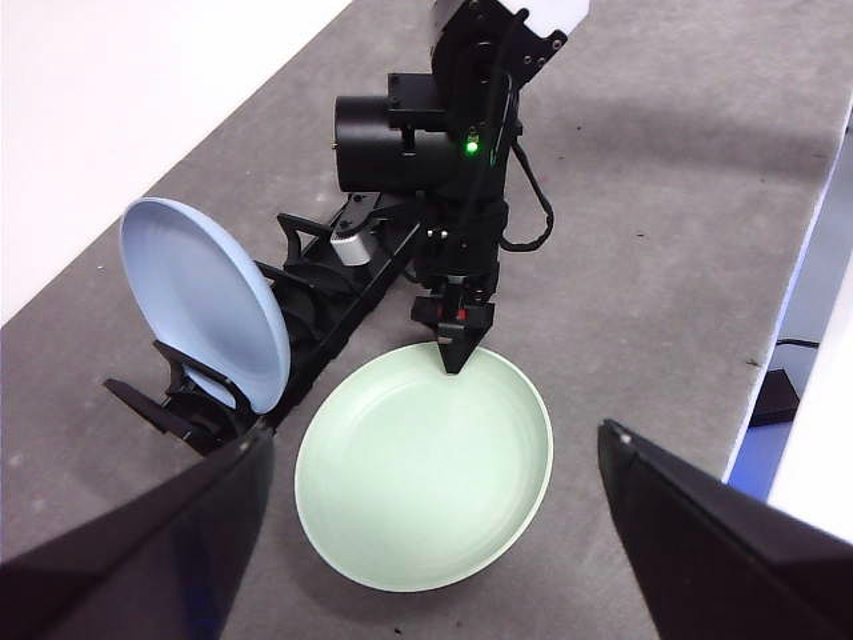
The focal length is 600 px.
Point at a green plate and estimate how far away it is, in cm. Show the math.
Position in the image: (423, 486)
Edge pixels: (327, 563), (519, 371)
Apparent size = sqrt((519 - 327)**2 + (563 - 371)**2) = 272 px
Actual size ~ 20.0 cm
Distance = focal length * actual size / apparent size = 600 * 20.0 / 272 = 44.1 cm
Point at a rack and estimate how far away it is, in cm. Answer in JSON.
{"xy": [321, 314], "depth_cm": 55.8}
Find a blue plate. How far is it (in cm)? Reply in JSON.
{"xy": [199, 295], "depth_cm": 53.6}
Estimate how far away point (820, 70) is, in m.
0.638
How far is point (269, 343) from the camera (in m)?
0.494
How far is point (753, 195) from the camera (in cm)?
55.6
